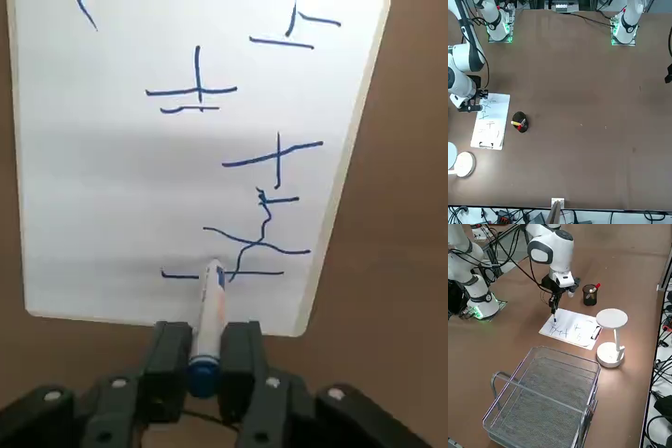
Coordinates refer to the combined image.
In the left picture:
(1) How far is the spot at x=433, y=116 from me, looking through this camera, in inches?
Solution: 9.5 in.
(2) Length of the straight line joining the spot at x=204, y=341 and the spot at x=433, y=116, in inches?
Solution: 8.6 in.
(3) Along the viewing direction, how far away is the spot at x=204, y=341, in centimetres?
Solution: 13.5 cm.
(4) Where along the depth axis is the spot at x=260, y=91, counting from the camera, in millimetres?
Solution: 230 mm.
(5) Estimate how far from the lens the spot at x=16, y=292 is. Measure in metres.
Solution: 0.273 m.
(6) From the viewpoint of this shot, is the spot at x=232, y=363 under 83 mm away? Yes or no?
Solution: No.
